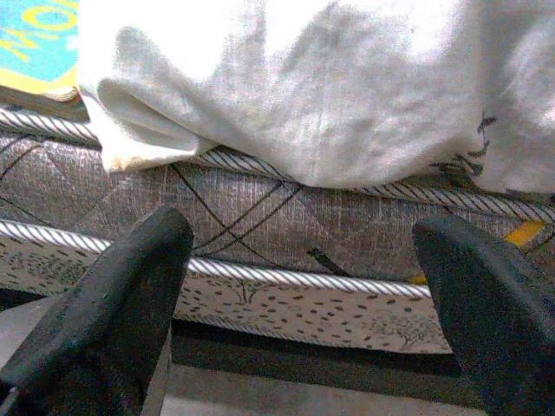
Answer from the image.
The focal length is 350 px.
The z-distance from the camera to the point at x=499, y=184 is 0.16 meters.
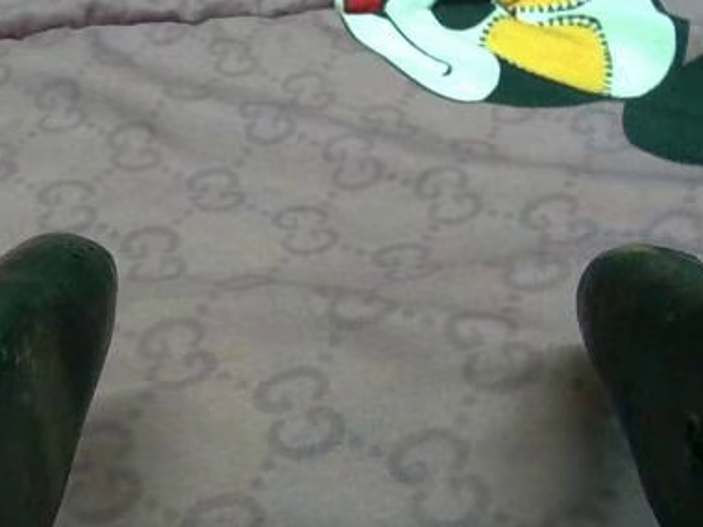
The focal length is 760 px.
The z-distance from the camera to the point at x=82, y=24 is 0.21 meters.
